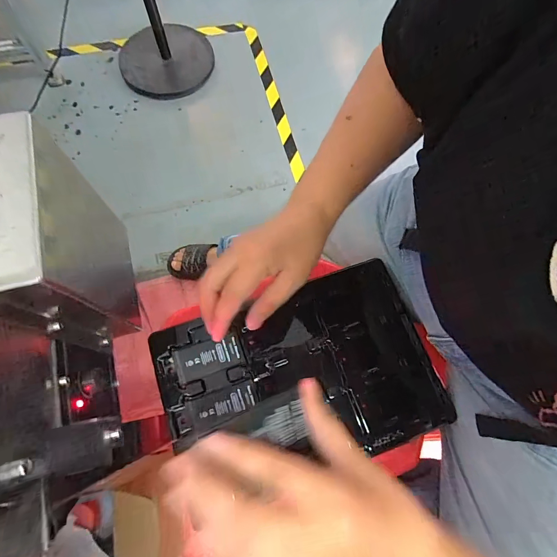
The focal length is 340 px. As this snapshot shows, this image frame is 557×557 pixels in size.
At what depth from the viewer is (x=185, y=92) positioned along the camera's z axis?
120.1cm

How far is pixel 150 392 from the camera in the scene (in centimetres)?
82.8

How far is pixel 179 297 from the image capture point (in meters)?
0.933

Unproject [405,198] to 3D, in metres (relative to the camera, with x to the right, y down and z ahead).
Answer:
(0.162, -0.102, 0.427)

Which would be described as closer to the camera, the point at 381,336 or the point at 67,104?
the point at 381,336

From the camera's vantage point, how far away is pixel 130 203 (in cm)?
104.5

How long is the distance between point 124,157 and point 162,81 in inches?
11.97

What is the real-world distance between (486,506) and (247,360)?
12.01 inches

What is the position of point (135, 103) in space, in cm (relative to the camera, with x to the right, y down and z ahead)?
(-50.1, -61.2, 117.5)

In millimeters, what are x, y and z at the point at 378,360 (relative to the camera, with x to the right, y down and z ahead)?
(130, 107, 436)

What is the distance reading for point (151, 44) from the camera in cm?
118.3

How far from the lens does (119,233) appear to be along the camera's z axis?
3.412ft

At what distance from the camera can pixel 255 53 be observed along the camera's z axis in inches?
50.44

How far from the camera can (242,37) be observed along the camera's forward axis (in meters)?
1.284

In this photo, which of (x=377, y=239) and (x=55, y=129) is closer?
(x=377, y=239)

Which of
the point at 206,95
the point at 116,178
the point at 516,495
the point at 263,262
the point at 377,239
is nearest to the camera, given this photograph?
the point at 263,262

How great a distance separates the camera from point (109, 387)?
0.307 meters

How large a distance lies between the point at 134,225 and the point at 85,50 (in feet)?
2.485

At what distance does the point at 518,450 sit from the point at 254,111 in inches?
48.53

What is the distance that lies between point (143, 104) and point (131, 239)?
520mm

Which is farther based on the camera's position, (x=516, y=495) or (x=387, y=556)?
(x=516, y=495)

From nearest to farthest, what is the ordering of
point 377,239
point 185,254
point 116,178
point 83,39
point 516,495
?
point 516,495 → point 377,239 → point 185,254 → point 116,178 → point 83,39

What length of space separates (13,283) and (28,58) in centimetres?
134.8
